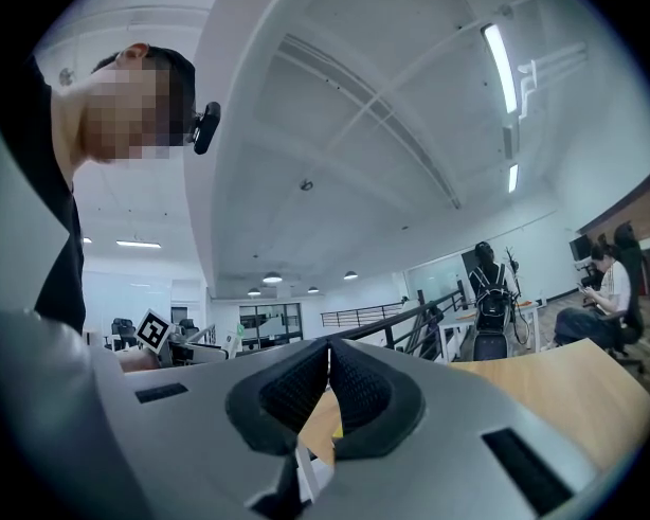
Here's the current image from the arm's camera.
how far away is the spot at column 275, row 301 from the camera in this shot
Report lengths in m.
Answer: 7.756 metres
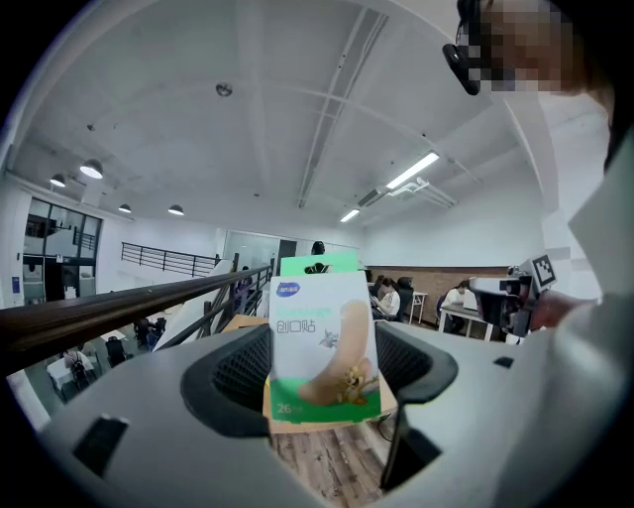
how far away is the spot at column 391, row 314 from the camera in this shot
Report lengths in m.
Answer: 1.880 metres
